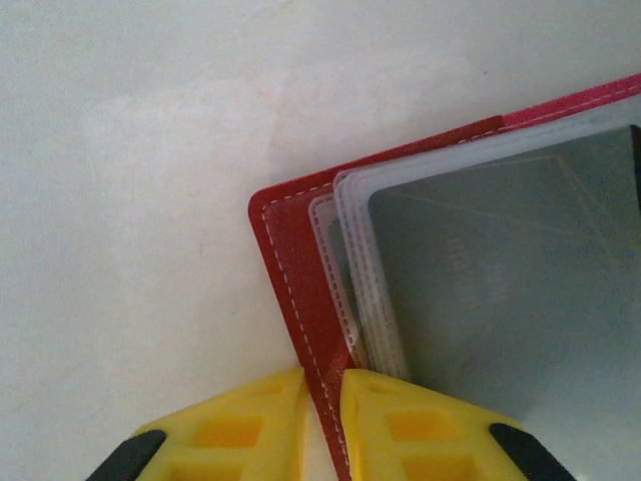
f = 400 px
Estimate depth: pixel 479,155. 3.2 inches.
Estimate depth: pixel 132,294. 3.6 inches.
Estimate depth: pixel 488,223. 3.3 inches.
Estimate depth: pixel 543,404. 3.5 inches.
Estimate depth: pixel 500,246. 3.3 inches.
Estimate depth: pixel 43,131. 3.4 inches.
For this image, is pixel 305,43 less than 4 inches away from the camera? True or false? True.
